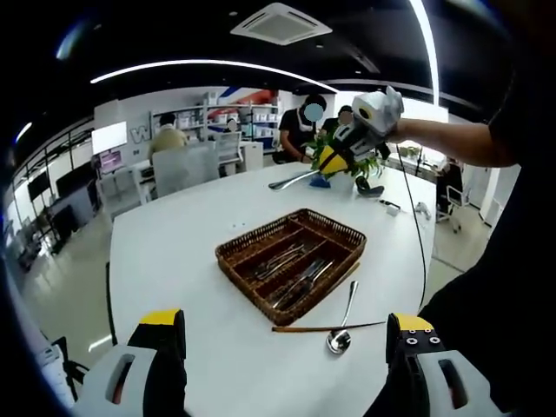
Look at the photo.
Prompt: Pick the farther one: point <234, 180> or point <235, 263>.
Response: point <234, 180>

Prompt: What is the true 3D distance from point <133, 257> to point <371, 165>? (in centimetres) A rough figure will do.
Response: approximately 109 cm

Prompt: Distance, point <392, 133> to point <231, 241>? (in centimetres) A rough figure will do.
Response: approximately 45 cm

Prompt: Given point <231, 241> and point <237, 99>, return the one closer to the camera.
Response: point <231, 241>

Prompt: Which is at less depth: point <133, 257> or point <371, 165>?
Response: point <133, 257>

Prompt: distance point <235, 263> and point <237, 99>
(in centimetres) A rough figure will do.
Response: approximately 536 cm

